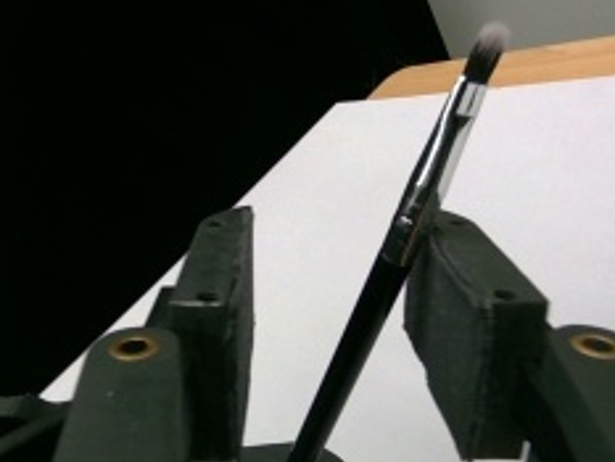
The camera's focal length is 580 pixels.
[request] Camera distance of the point at column 608, row 167?
[reply] 13.4 inches
[request] What is the distance between the point at column 521, row 178 and the point at column 560, row 233, measured point to point?
[reply] 2.6 inches
[request] Could you check which is nearer to the camera, the point at column 149, row 394 or the point at column 450, row 257?
[reply] The point at column 149, row 394
[request] Find the distance between the point at column 521, row 178 and the camera.
[reply] 14.7 inches
[request] Tell me if the point at column 460, row 236 is beyond 5 inches from the camera. Answer yes or no.
[reply] No
[request] depth from camera for the point at column 518, row 204
[reply] 14.0 inches
[request] How far from the camera would you say the point at column 560, row 233 is?
[reply] 12.6 inches
[request] What is the distance between the point at column 608, row 167 and the point at column 460, row 236, measured point to point?
[reply] 11.6 inches
